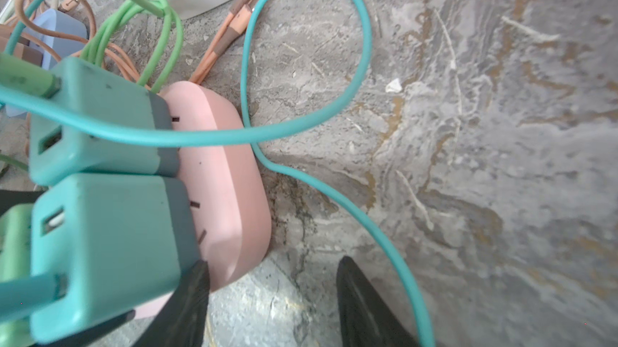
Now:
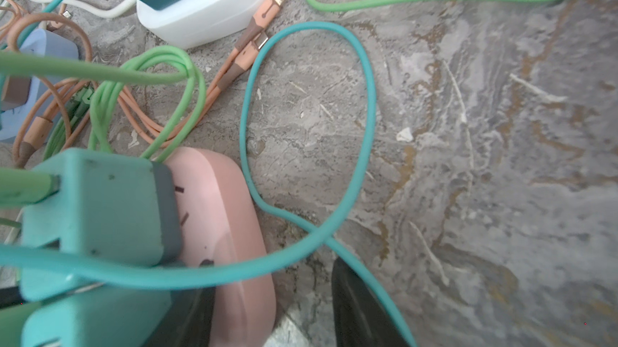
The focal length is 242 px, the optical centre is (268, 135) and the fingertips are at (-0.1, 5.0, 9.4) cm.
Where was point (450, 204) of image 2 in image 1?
[436, 151]
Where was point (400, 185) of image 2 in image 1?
[388, 136]
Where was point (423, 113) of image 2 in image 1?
[412, 63]
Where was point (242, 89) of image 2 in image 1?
[238, 54]
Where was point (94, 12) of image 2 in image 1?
out of view
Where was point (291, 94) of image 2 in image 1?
[284, 55]
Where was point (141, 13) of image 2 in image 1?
out of view
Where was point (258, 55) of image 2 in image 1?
[251, 16]
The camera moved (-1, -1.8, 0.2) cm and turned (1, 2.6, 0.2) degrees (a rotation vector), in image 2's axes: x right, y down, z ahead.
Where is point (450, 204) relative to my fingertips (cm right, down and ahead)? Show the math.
In image 1: (436, 151)
Lens distortion: small
Without the rotation = (436, 151) rotated by (-1, -2.6, -0.2) degrees = (420, 154)
Disparity in y = 154 − 204 = -50 px
Pixels from centre = 154 − 135 = 19 px
Depth = (focal length × move down − pixels from centre × move ahead) / disparity = (242 × (-1.8) − 19 × 0.2) / (-50) = (-435.6 − 3.8) / (-50) = -439.4 / (-50) = 8.8 cm
Right of the camera = (x − centre x) × depth / focal length = (450 − 268) × 8.8 / 242 = 6.6 cm
Down from the camera = (y − centre y) × depth / focal length = (204 − 135) × 8.8 / 242 = 2.5 cm
From the fingertips = (right, down, depth) − fingertips = (6.6, 2.5, 8.8) − (-0.1, 5.0, 9.4) = (6.7, -2.5, -0.6) cm
Between the fingers? no
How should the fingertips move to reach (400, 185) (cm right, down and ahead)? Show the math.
In image 1: (388, 136)
Lens distortion: small
Without the rotation = (388, 136) rotated by (-1, -2.6, -0.2) degrees = (375, 140)
Disparity in y = 140 − 185 = -45 px
Pixels from centre = 140 − 135 = 5 px
Depth = (focal length × move down − pixels from centre × move ahead) / disparity = (242 × (-1.8) − 5 × 0.2) / (-45) = (-435.6 − 1) / (-45) = -436.6 / (-45) = 9.7 cm
Right of the camera = (x − centre x) × depth / focal length = (400 − 268) × 9.7 / 242 = 5.3 cm
Down from the camera = (y − centre y) × depth / focal length = (185 − 135) × 9.7 / 242 = 2.0 cm
From the fingertips = (right, down, depth) − fingertips = (5.3, 2.0, 9.7) − (-0.1, 5.0, 9.4) = (5.4, -3.0, 0.3) cm
Between the fingers? no
